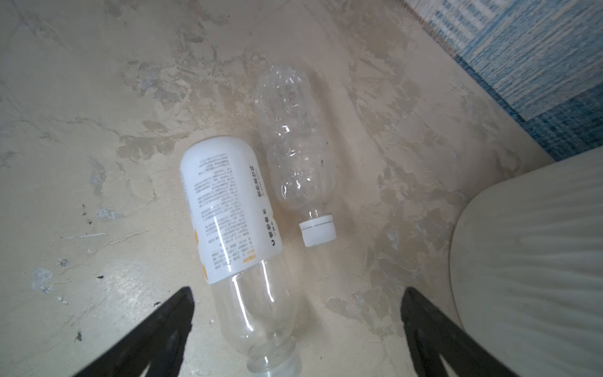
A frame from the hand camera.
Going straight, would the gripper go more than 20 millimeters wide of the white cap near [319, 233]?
Yes
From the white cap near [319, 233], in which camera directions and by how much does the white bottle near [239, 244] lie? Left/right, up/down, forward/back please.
Left: 60 millimeters, then down: 1 millimeter, then back: 28 millimeters
